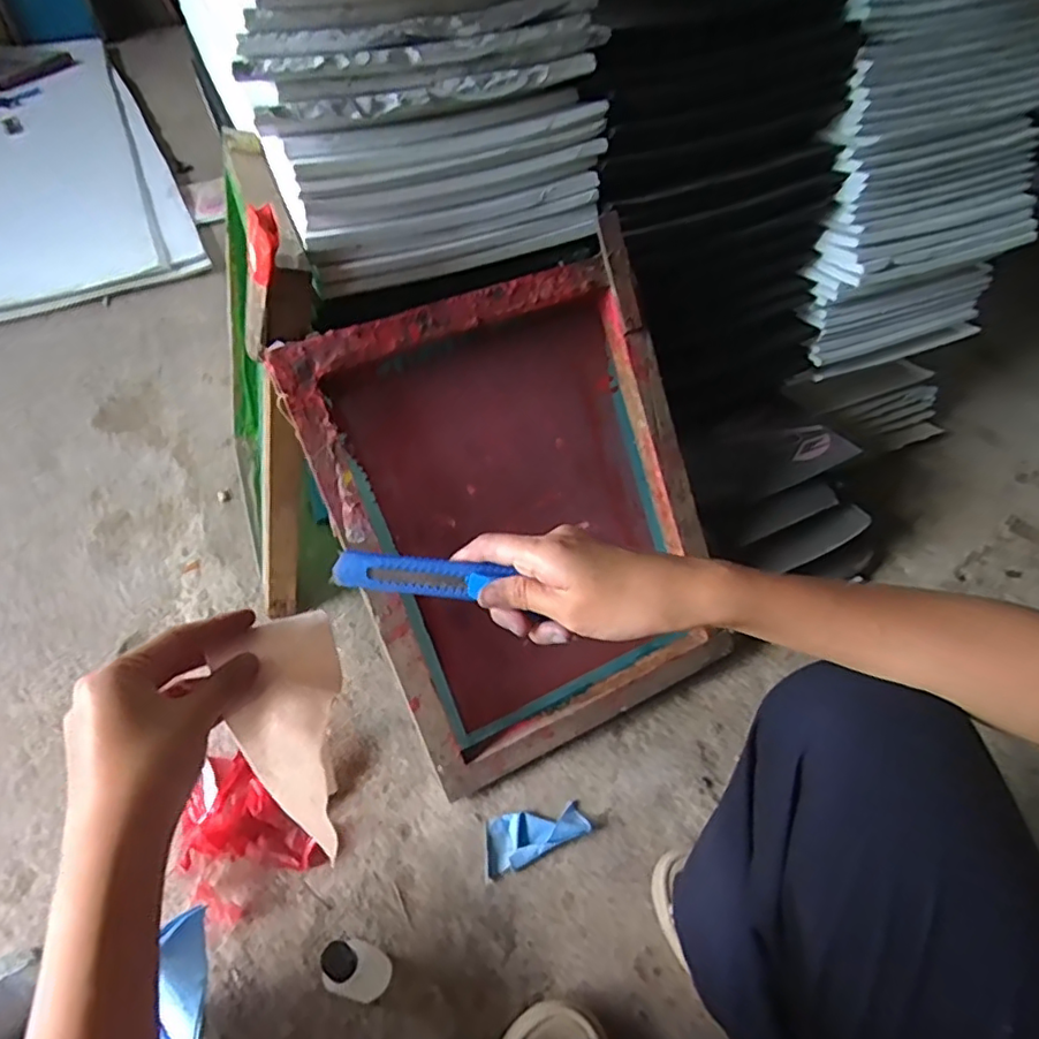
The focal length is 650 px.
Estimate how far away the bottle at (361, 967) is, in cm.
54.0
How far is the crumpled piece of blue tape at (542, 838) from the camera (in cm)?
63.9
